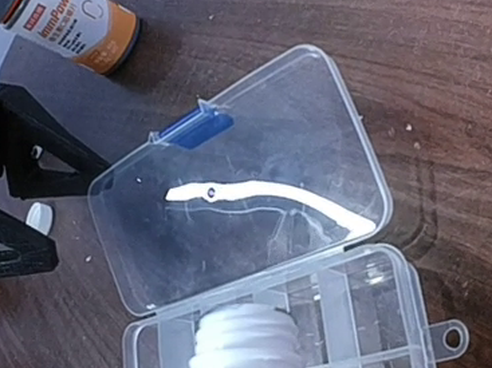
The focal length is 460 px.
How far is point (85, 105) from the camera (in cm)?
32.9
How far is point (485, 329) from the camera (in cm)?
11.5
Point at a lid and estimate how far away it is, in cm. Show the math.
Location: (266, 181)
Edges: (199, 102), (265, 269)
Size in pixels = √((265 - 199)² + (269 - 102)²) = 180 px
Real size ≈ 6.6 cm
Distance from the camera = focal length · real size / size in pixels = 460 · 6.6 / 180 = 16.9 cm
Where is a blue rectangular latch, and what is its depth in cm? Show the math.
Location: (205, 122)
Edges: (183, 117), (203, 143)
Size in pixels = √((203 - 183)² + (143 - 117)²) = 33 px
Real size ≈ 1.2 cm
Distance from the camera = focal length · real size / size in pixels = 460 · 1.2 / 33 = 16.7 cm
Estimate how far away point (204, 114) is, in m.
0.162
